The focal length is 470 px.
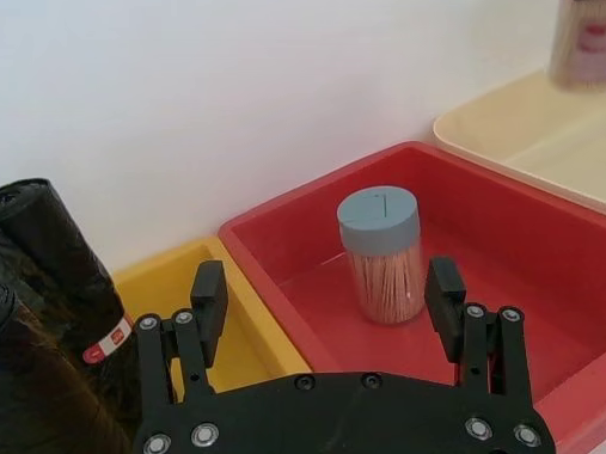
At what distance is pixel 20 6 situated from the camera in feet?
0.832

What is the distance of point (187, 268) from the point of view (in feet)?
1.115

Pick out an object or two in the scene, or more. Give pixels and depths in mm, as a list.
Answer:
- garbage bag (4, 419): 142 mm
- red-and-white sticker (109, 343): 257 mm

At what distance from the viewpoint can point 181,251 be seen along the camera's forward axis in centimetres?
33.9

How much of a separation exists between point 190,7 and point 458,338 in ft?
0.854

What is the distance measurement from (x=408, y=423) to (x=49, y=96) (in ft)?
0.874

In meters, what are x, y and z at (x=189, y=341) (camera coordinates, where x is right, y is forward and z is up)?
(-0.035, 0.145, -0.035)

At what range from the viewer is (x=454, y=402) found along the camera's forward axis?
0.366ft

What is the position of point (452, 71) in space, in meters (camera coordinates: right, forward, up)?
(0.131, 0.410, 0.137)

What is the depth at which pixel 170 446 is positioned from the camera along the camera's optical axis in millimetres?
105

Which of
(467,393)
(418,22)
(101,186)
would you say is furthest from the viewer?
(418,22)

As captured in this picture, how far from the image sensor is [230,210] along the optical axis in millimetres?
352

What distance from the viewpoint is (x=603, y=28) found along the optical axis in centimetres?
24.1

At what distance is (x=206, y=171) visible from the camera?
33.1 centimetres

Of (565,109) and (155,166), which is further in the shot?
(565,109)

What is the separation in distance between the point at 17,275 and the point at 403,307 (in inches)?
8.96

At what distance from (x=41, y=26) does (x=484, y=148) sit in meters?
0.366

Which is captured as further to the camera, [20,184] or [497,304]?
[497,304]
